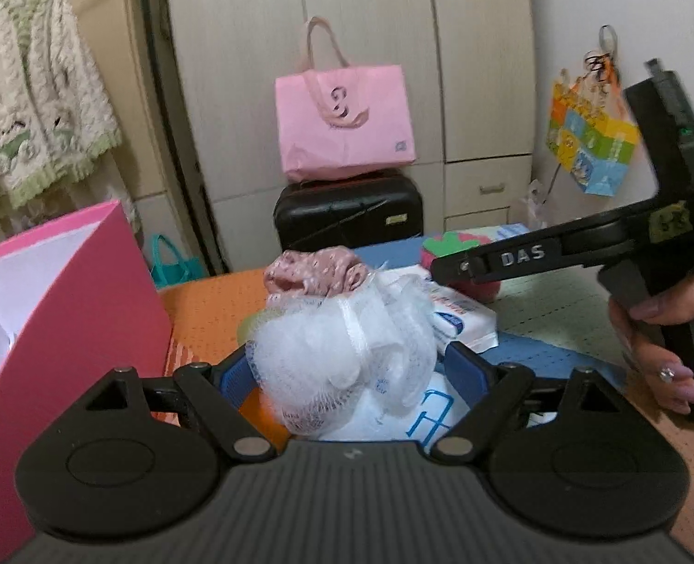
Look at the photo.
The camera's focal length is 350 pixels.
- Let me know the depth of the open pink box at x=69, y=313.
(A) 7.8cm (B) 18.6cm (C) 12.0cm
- C
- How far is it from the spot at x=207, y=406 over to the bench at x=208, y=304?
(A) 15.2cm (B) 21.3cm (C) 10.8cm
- B
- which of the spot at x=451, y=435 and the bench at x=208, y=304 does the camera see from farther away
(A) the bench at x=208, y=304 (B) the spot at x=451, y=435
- A
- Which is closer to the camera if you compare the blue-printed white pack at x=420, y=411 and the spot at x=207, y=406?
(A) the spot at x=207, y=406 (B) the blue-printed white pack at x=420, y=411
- A
